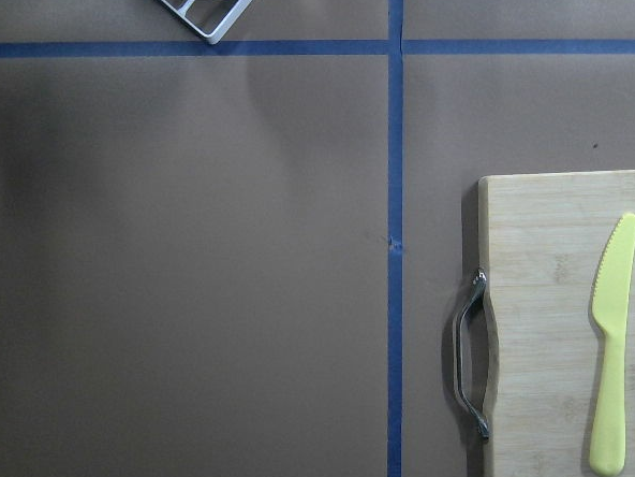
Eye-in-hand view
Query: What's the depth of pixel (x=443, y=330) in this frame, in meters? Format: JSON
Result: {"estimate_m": 0.341}
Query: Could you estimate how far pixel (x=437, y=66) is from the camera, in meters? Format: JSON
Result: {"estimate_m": 0.338}
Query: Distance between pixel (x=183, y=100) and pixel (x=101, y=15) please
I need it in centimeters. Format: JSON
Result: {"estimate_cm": 7.9}
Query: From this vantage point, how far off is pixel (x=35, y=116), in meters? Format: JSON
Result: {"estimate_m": 0.336}
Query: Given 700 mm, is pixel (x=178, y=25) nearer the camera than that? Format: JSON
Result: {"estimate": true}
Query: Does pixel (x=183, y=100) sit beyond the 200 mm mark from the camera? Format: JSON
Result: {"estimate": true}
